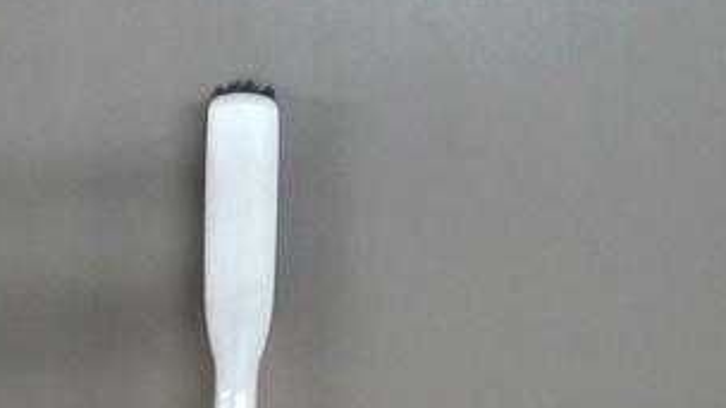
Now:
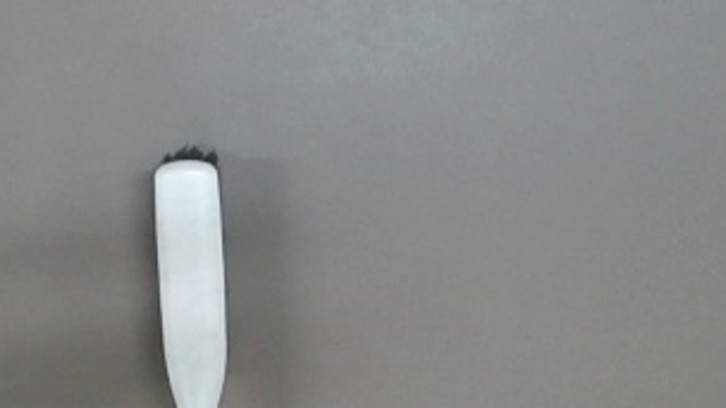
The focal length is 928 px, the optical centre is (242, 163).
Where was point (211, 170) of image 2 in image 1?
[271, 107]
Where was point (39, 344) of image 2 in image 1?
[68, 284]
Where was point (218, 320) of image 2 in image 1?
[269, 270]
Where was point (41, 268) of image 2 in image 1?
[75, 202]
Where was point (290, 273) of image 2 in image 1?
[345, 224]
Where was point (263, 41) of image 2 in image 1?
out of view
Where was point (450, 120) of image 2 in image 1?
[532, 69]
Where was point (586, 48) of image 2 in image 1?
[687, 1]
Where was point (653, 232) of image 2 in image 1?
out of view
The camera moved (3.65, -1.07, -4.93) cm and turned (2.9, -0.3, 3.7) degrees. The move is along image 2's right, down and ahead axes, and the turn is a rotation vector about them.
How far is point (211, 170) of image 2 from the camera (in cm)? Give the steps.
Match in image 1: (271, 107)
Lens distortion: small
Without the rotation = (271, 107) rotated by (-2.9, 0.3, -3.7) degrees = (274, 152)
Disparity in x = 274 − 211 = 63 px
Pixels from centre = 274 − 242 = 32 px
Depth = (focal length × move right − pixels from centre × move ahead) ÷ disparity = (928 × 3.65 − 32 × (-4.93)) ÷ 63 = (3387.2 − (-157.76)) ÷ 63 = 3544.96 ÷ 63 = 56.3 cm
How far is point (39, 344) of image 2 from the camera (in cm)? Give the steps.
Match in image 1: (68, 284)
Lens distortion: small
Without the rotation = (68, 284) rotated by (-2.9, 0.3, -3.7) degrees = (81, 343)
Disparity in x = 81 − 39 = 42 px
Pixels from centre = 81 − 242 = -161 px
Depth = (focal length × move right − pixels from centre × move ahead) ÷ disparity = (928 × 3.65 − (-161) × (-4.93)) ÷ 42 = (3387.2 − 793.73) ÷ 42 = 2593.47 ÷ 42 = 61.7 cm
